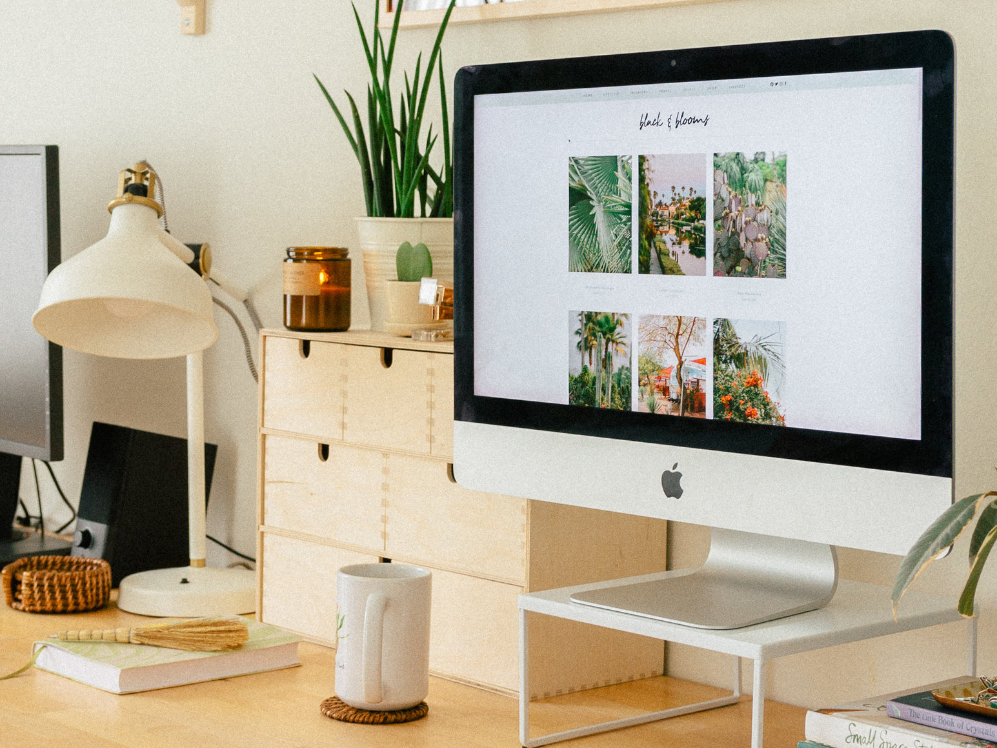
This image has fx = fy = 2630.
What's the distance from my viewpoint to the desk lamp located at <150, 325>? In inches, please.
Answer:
98.4 in
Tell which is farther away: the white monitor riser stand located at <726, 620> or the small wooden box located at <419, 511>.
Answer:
the small wooden box
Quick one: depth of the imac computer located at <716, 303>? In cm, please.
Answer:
193.1 cm
